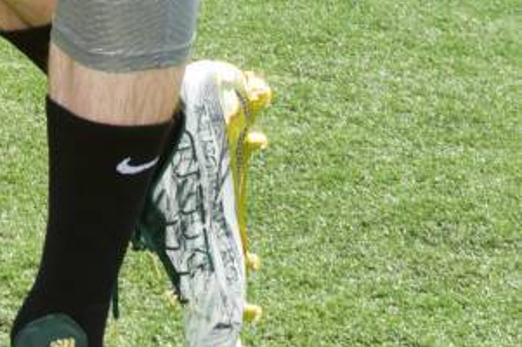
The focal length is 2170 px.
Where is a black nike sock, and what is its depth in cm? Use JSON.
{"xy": [89, 217], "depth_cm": 181.3}
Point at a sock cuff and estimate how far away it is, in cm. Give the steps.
Pixel: (104, 127)
Opposite edges: (47, 117), (169, 129)
Size in the image = √((169 − 47)² + (129 − 117)²) = 123 px
Actual size ≈ 10.0 cm
Distance = focal length × actual size ÷ size in the image = 2170 × 10.0 ÷ 123 = 176.4 cm
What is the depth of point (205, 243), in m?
2.000
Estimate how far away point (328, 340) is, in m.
2.121
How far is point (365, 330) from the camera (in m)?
2.141
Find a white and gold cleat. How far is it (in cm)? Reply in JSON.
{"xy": [208, 214], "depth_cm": 200.0}
